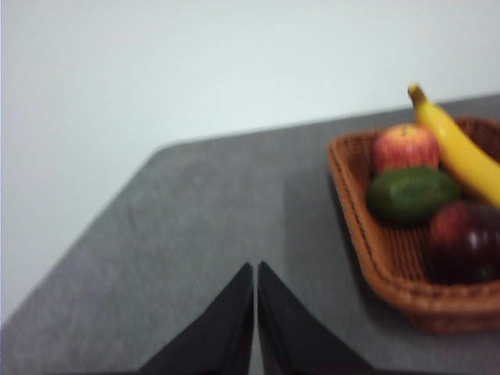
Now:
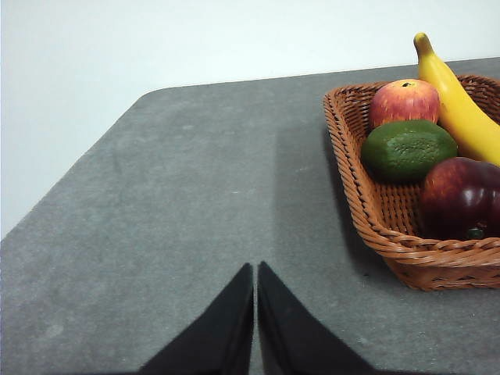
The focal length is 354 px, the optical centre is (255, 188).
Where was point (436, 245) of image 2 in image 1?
[444, 291]
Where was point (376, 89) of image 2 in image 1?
[377, 137]
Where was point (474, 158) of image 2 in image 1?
[477, 200]
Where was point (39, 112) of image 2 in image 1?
[57, 171]
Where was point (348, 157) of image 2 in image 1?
[352, 204]
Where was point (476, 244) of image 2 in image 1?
[484, 288]
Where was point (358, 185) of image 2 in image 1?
[364, 231]
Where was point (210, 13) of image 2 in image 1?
[216, 74]
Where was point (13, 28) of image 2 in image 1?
[34, 96]
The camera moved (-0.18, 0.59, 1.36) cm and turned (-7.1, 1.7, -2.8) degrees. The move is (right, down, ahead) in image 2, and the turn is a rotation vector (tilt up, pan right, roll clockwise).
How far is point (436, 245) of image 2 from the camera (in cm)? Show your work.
Match in image 1: (444, 291)
Lens distortion: small
With the camera's turn undone = (444, 291) rotated by (7.1, -1.7, 2.8) degrees = (422, 252)
Shift in x = 422 - 436 = -14 px
Pixels from centre = 422 - 255 = 167 px
Depth = (focal length * move right - pixels from centre * move ahead) / shift = (354 * (-0.18) - 167 * 1.36) / (-14) = (-63.72 - 227.12) / (-14) = -290.84 / (-14) = 20.8 cm
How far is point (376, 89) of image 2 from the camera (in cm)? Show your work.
Match in image 1: (377, 137)
Lens distortion: small
With the camera's turn undone = (377, 137) rotated by (7.1, -1.7, 2.8) degrees = (372, 98)
Shift in y = 98 - 89 = 9 px, too small to triangulate
Depth by eye: about 42.2 cm
